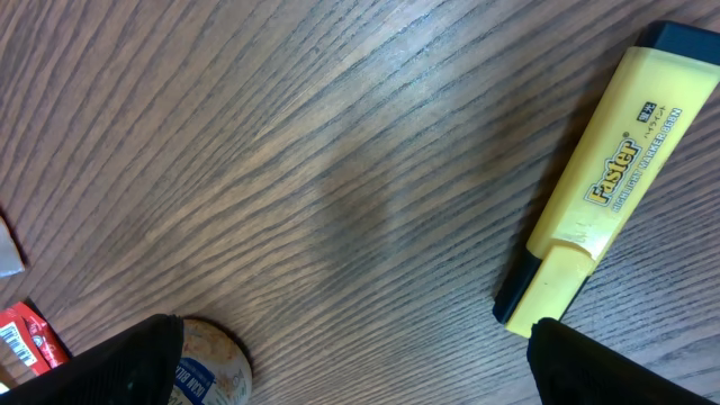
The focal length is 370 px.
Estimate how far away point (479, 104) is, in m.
0.134
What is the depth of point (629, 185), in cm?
11.7
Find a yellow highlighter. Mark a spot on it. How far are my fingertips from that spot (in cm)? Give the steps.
Where the fingertips would meet: pixel (355, 335), depth ≈ 9.5 cm
Yellow highlighter: pixel (666, 77), depth ≈ 10.5 cm
Ahead = object depth − fingertip depth = 10.5 − 9.5 = 1.0 cm
Right of the fingertips ≈ 9.0 cm
Down from the fingertips ≈ -7.1 cm
Straight-line distance = √(ahead² + right² + down²) = √(1.0² + 9.0² + (-7.1)²) = 11.5 cm
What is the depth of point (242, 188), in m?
0.175
